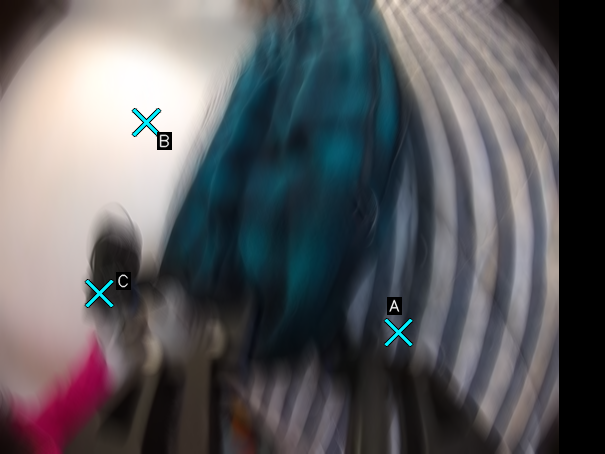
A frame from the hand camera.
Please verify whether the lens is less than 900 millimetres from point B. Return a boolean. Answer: True
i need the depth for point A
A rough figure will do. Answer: 87 millimetres
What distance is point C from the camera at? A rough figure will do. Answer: 175 millimetres
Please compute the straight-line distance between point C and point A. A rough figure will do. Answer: 277 millimetres
